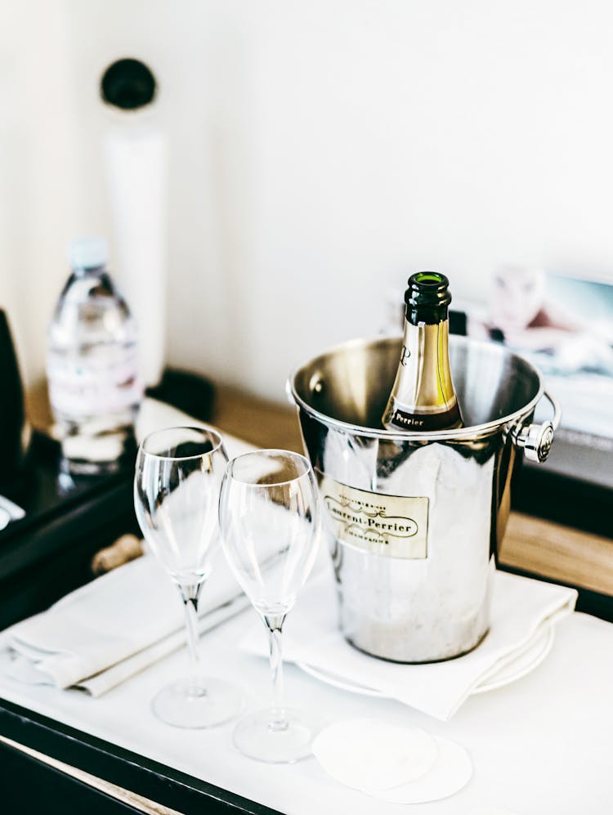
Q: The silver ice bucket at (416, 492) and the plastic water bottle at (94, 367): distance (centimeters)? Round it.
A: Estimated: 44 cm.
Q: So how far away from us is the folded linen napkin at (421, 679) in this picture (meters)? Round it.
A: The depth is 1.08 m.
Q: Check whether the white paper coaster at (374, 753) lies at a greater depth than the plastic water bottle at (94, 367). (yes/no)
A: no
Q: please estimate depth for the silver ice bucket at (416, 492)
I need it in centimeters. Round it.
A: 104 cm from the camera.
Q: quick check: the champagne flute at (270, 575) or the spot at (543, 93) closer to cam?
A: I'd say the champagne flute at (270, 575).
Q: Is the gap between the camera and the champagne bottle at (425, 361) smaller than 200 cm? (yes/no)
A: yes
